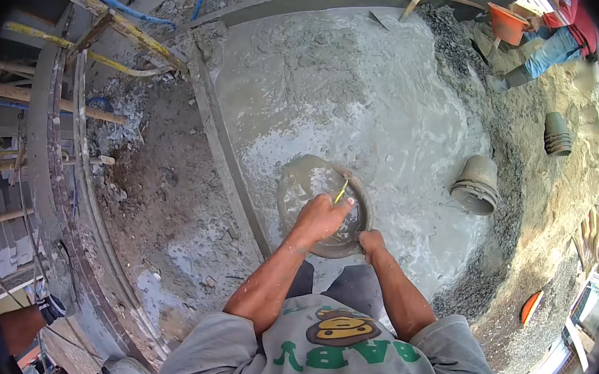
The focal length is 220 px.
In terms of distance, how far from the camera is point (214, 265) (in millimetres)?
1246

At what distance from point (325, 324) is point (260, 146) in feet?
2.77

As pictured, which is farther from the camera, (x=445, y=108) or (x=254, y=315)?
(x=445, y=108)

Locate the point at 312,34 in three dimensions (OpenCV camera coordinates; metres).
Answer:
(0.068, -0.795, 0.956)

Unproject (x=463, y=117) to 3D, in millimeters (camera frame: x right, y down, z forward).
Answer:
(917, -401, 954)

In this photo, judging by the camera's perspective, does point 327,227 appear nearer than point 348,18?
Yes

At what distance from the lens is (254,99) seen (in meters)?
0.99

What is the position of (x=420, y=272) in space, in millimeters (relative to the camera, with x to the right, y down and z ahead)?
(683, 473, 1044)

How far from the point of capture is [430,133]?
99.3 centimetres

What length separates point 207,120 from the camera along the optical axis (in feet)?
2.80

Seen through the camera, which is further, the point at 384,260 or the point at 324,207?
the point at 384,260

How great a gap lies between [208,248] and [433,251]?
131.5cm

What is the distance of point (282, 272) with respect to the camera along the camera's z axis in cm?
32.1

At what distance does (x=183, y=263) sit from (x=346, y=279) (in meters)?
1.08

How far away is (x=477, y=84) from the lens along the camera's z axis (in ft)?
2.89

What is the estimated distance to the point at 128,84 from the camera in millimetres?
1086

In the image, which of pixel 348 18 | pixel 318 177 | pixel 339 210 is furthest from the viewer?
pixel 348 18

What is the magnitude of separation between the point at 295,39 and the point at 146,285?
1.88 m

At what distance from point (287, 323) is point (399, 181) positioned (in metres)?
0.94

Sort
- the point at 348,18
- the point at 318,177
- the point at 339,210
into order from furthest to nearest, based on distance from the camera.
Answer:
1. the point at 348,18
2. the point at 318,177
3. the point at 339,210

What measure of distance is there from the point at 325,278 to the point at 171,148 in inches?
46.31

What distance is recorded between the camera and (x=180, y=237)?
4.048 ft

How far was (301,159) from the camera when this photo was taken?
686mm
